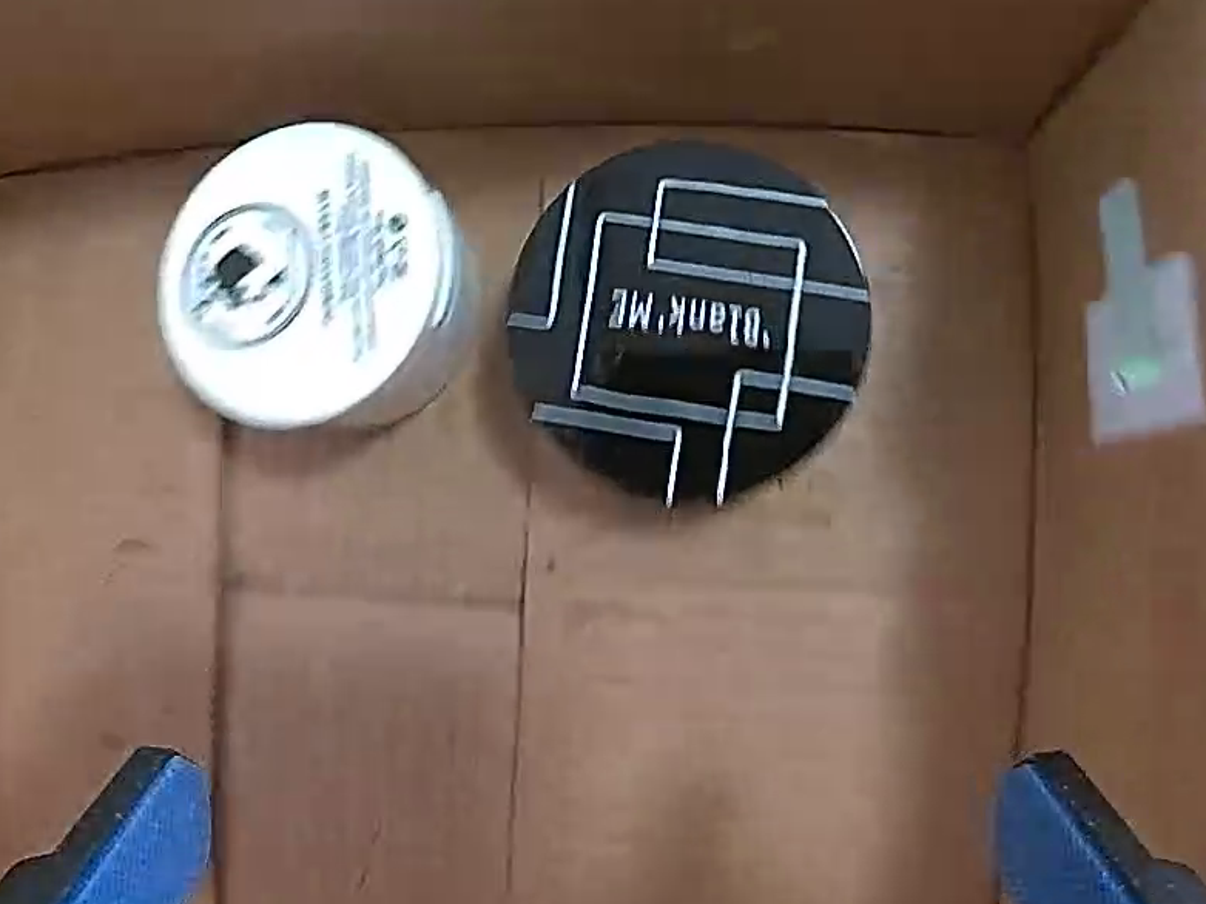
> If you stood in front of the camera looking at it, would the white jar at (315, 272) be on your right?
Yes.
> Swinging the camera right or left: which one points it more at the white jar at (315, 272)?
Left.
